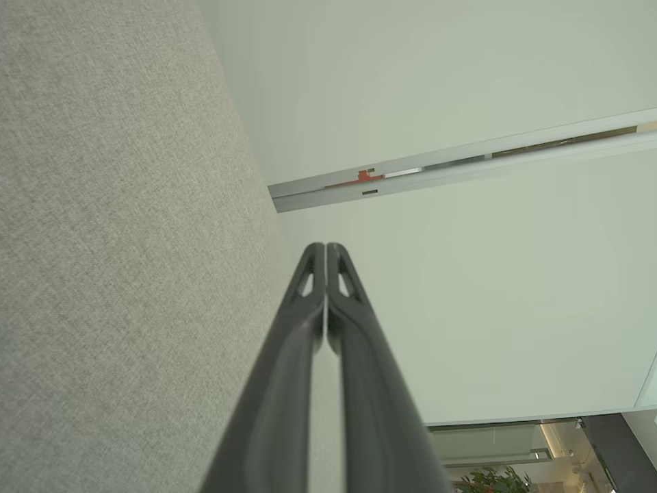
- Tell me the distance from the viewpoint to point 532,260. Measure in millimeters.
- 827 mm
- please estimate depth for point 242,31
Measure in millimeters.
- 600 mm
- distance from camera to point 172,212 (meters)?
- 0.230 m
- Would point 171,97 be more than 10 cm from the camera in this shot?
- yes
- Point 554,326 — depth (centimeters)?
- 92.9 cm
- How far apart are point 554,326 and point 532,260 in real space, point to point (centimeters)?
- 24.5 cm
